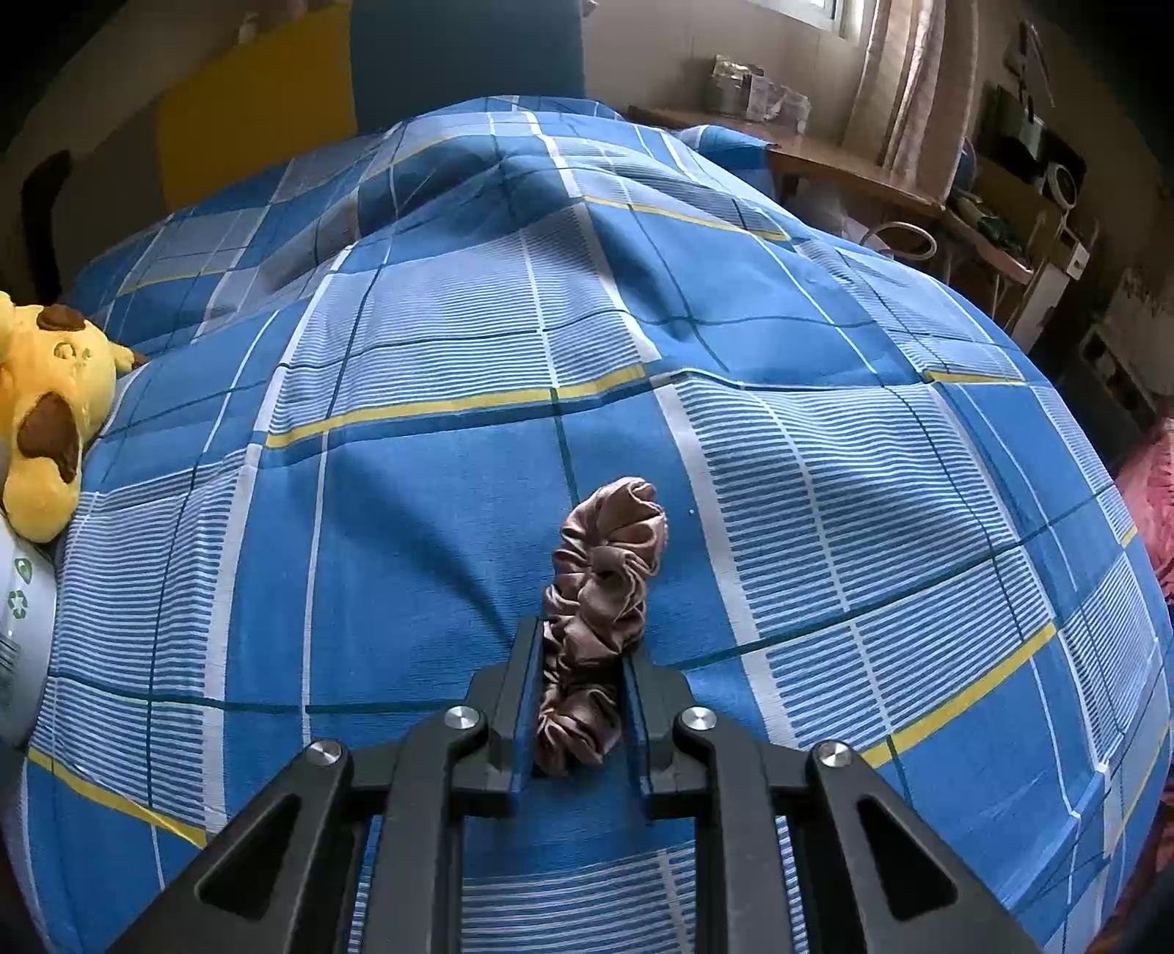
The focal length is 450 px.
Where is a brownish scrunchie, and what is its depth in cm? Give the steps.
Location: (617, 534)
Opposite edges: (546, 614), (639, 637)
Span in pixels = sqrt((639 - 546)^2 + (637 - 614)^2) = 96 px
Physical span: about 2.4 cm
Depth = focal length * physical span / span in pixels = 450 * 2.4 / 96 = 11.2 cm
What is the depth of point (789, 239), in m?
0.272
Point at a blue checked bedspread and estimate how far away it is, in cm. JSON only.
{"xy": [409, 339], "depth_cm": 19.4}
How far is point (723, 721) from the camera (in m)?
0.077
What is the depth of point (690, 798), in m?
0.064
